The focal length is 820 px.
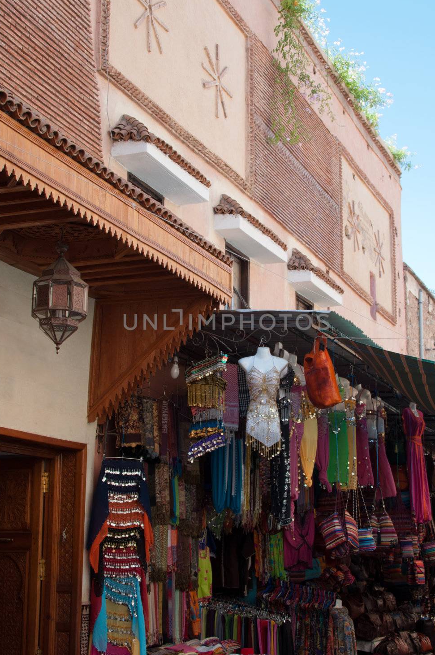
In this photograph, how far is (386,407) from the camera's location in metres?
10.1

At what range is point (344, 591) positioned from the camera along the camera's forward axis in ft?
34.2

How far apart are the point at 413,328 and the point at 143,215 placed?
1540cm

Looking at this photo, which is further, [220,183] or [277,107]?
[277,107]

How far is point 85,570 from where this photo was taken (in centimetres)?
649

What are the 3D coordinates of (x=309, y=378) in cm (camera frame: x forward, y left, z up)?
(705, -79, -44)

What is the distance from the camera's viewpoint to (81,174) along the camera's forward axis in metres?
4.86

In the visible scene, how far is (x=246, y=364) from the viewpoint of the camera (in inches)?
279

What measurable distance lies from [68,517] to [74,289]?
6.87 ft

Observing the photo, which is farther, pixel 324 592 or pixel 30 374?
pixel 324 592

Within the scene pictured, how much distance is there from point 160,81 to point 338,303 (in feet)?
17.7

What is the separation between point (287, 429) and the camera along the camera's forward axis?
7332 millimetres

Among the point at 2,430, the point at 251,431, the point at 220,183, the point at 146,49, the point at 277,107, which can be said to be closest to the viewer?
the point at 2,430

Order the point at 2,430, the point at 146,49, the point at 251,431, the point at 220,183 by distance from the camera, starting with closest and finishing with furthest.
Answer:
1. the point at 2,430
2. the point at 251,431
3. the point at 146,49
4. the point at 220,183

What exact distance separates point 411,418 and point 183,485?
2848 mm

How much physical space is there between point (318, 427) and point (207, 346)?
4.44 ft

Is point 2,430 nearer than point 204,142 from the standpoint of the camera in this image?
Yes

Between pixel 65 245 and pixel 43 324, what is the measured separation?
567 mm

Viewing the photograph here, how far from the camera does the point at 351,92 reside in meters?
15.4

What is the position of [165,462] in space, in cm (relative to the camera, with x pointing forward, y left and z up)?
(741, 48, -123)

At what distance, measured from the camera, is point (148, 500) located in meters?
6.98

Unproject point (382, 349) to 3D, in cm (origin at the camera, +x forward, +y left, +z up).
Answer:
(715, -145, -19)

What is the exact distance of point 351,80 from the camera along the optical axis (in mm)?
15177
